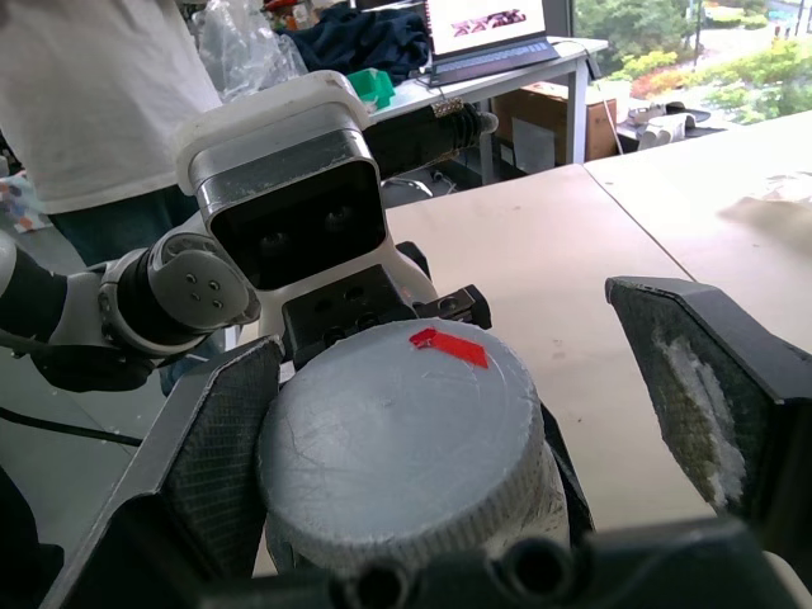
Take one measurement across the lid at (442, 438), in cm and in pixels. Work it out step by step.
True size ≈ 4.5 cm
Opposite edges: (258, 464), (543, 425)
Apparent size = √((543 - 258)² + (464 - 425)²) = 288 px
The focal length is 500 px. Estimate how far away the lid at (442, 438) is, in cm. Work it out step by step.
Depth = focal length × true size / apparent size = 500 × 4.5 / 288 = 7.8 cm
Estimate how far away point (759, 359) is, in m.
0.06
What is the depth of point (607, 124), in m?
1.15
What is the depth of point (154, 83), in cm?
91.2
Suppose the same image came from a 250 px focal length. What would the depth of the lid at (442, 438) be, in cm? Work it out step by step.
Depth = focal length × true size / apparent size = 250 × 4.5 / 288 = 3.9 cm
